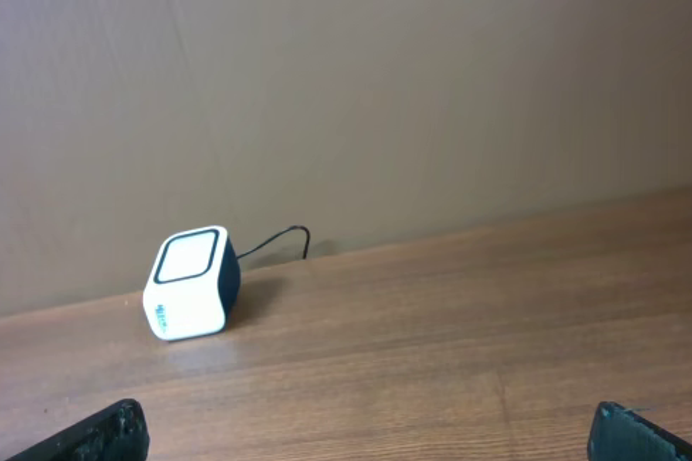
estimated width of the white barcode scanner located at [194, 278] ... 112 mm
